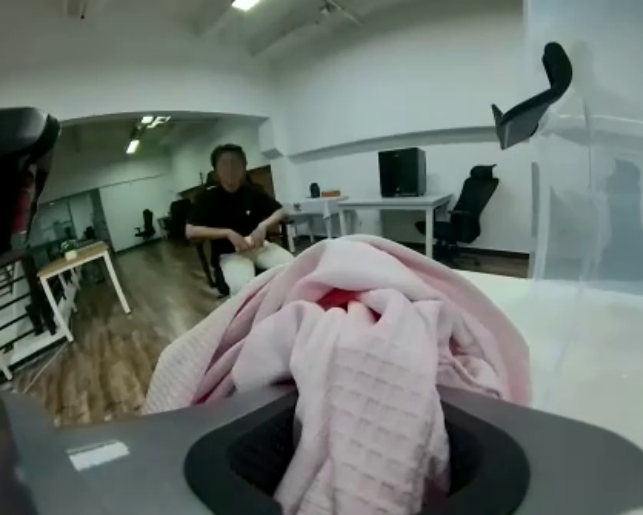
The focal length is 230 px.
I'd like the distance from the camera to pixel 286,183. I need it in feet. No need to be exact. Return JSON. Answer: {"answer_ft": 13}
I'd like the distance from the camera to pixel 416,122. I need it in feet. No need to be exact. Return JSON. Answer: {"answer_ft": 8}
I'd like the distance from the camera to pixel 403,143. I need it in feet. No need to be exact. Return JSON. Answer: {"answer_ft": 9}
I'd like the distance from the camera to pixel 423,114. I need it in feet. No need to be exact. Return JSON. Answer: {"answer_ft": 7}
